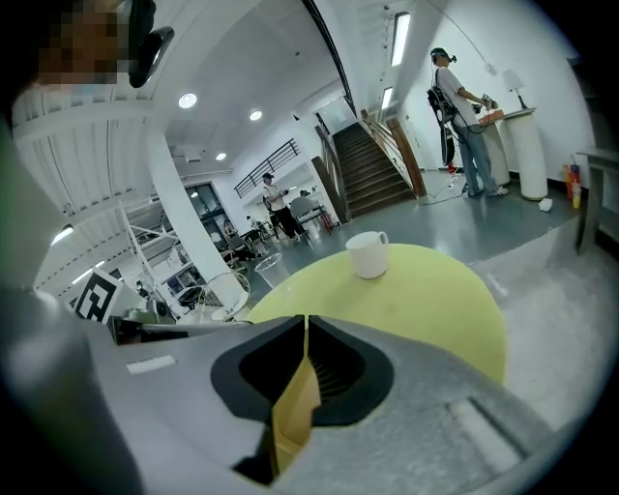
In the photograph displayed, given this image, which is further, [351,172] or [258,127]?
[258,127]

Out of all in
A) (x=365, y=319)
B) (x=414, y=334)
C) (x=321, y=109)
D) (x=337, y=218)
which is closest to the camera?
(x=414, y=334)

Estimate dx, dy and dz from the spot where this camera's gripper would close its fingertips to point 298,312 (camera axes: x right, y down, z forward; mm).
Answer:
(-14, 116, 235)

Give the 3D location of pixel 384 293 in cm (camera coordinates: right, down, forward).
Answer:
(15.8, 10.0, 27.0)

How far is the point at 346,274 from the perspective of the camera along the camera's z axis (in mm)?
397

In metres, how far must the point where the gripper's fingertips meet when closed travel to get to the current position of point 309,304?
0.268

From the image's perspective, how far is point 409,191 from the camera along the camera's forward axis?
79.47 inches

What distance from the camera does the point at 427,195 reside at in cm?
178.1

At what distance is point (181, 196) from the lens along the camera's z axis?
50.53 inches

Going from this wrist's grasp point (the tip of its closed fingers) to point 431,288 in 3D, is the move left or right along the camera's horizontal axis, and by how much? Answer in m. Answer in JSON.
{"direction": "right", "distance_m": 0.235}

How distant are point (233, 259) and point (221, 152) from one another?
6478mm

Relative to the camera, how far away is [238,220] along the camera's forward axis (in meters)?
7.565

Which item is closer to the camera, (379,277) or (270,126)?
(379,277)

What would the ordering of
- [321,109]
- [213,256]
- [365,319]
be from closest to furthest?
[365,319] < [213,256] < [321,109]

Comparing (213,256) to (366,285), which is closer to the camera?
(366,285)

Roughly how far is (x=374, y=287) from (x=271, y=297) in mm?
338

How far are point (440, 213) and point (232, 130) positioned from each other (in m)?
7.552

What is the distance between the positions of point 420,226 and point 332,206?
151.5 cm

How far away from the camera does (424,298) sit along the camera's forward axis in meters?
0.207

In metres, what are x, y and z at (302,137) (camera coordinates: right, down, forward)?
(-0.085, -2.019, 2.409)

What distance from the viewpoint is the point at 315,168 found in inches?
91.55

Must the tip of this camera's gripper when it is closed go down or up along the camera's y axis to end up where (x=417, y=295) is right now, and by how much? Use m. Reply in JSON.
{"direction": "down", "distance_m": 0.040}

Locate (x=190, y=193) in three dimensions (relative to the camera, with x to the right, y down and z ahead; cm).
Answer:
(-597.8, -259.3, 611.0)

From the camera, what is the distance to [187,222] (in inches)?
51.98

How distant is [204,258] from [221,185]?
7.592 metres

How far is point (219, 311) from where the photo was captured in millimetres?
1216

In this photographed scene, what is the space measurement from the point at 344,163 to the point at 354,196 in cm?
147.3
